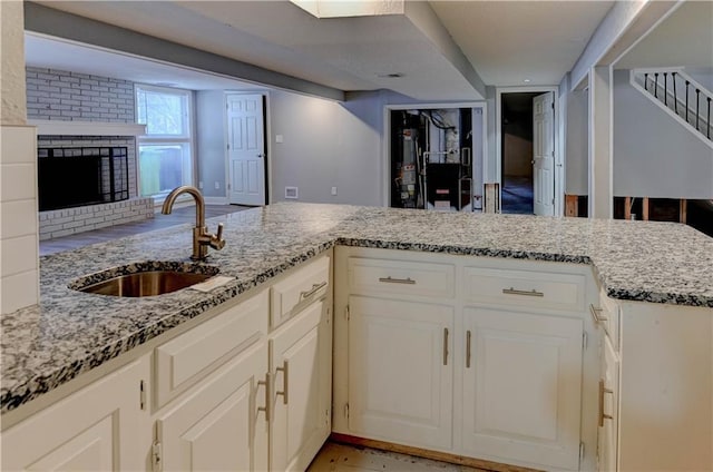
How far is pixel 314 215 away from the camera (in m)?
2.95

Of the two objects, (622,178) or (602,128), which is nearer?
(602,128)

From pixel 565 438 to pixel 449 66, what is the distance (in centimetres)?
400

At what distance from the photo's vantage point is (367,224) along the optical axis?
103 inches

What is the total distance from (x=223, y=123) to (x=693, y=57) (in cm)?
775

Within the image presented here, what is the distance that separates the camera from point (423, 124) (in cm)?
1073

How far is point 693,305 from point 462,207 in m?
9.27

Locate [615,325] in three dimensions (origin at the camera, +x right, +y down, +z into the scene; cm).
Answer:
(70, 24, 154)

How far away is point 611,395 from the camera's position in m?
1.58

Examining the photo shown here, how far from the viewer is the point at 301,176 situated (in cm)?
1041

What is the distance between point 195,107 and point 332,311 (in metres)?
9.59

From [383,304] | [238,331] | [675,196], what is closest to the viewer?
[238,331]

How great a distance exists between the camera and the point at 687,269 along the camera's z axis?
170 centimetres

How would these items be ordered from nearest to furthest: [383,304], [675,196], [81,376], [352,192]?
[81,376], [383,304], [675,196], [352,192]

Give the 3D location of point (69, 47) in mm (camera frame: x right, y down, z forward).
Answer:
(-2912, -1917, 5801)

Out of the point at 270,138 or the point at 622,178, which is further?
the point at 270,138

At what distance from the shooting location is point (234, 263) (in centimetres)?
179

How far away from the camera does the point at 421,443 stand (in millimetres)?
2217

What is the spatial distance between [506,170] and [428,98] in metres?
10.3

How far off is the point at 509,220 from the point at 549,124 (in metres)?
7.07

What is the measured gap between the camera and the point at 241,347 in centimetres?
157

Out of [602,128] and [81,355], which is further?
[602,128]

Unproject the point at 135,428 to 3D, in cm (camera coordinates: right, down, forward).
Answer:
(-45, 39, 115)
